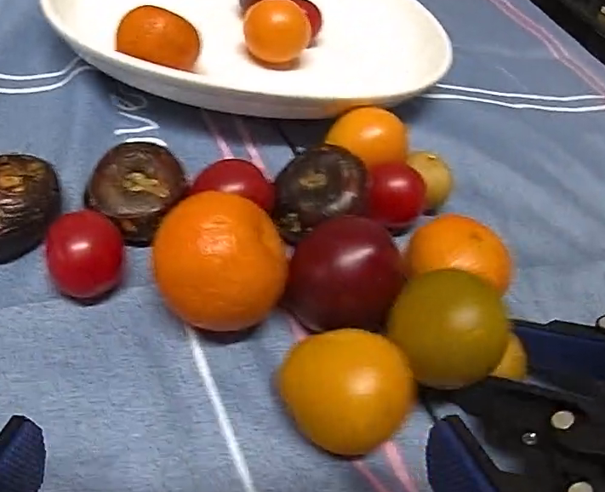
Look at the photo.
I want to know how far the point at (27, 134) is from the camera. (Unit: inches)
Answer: 8.6 inches
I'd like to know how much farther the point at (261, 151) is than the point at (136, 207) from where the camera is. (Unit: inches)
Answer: 2.4 inches
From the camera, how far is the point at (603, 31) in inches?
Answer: 36.9 inches
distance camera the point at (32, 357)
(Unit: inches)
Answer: 6.0 inches
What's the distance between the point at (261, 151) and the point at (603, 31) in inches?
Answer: 41.9 inches
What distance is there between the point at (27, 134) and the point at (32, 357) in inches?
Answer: 4.7 inches
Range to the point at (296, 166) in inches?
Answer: 8.3 inches
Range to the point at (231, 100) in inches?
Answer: 8.9 inches
